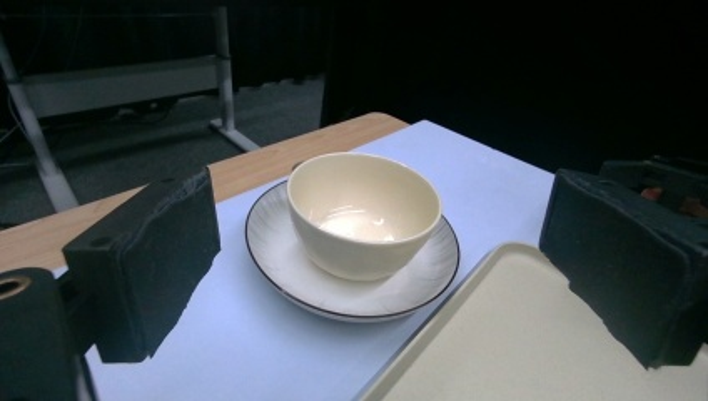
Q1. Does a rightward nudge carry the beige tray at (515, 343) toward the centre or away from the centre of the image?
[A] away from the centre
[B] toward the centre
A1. [A]

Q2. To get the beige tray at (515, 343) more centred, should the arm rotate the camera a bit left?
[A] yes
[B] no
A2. [B]

